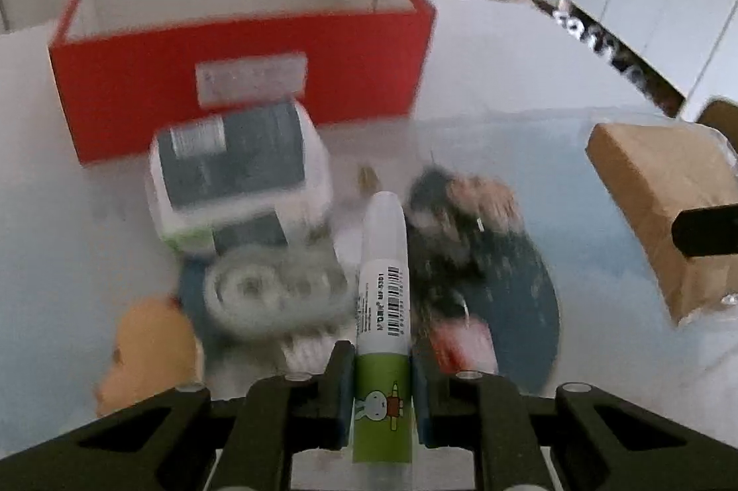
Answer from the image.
the glue stick width across: 1.6 cm
true distance the glue stick at pixel x=381, y=371 to the red shoebox at pixel x=175, y=30: 26.1 cm
depth of the glue stick: 13.9 cm
